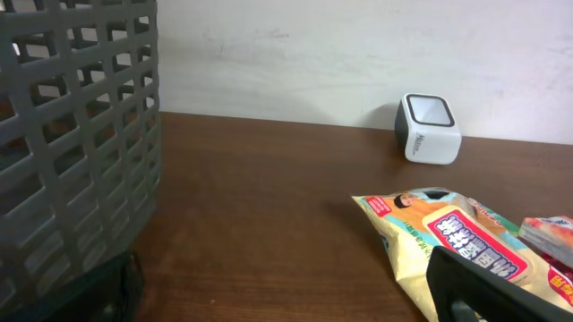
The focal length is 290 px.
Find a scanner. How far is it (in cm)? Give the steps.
Pixel: (428, 128)
Edge pixels: (395, 125), (460, 132)
Apparent span = √((460 − 395)² + (132 − 125)²) = 65 px
Physical span ≈ 10.9 cm
Distance from the camera = focal length × physical span ÷ apparent span = 290 × 10.9 ÷ 65 = 48.6 cm
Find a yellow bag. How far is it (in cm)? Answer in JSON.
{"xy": [448, 237], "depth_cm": 29.7}
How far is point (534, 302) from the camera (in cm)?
6.3
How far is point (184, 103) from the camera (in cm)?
62.2
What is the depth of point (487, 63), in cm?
55.3
